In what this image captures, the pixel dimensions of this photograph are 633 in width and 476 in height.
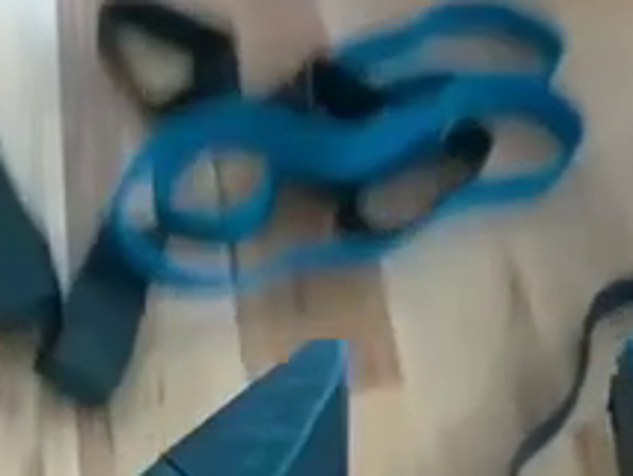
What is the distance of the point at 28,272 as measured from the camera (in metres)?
0.254

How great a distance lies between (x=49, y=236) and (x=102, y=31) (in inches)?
2.82

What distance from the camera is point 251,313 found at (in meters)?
0.274

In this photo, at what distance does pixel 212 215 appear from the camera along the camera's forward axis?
277 mm

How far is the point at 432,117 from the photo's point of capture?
290 mm

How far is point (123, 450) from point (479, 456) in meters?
0.094

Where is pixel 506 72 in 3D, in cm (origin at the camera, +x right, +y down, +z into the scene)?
(6.3, -5.5, 31.3)

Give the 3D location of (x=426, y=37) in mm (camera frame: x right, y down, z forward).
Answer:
(39, -69, 329)

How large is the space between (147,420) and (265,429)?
183 mm

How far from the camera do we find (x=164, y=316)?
0.886 ft

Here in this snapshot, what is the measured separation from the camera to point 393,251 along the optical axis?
289 mm

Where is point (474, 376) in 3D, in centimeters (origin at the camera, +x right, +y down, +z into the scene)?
(4.5, 3.9, 27.3)

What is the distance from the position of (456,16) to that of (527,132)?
0.162 ft

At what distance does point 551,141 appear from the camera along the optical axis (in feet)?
1.045

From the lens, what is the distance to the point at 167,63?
31.3 cm

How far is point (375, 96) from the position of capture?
0.280 m
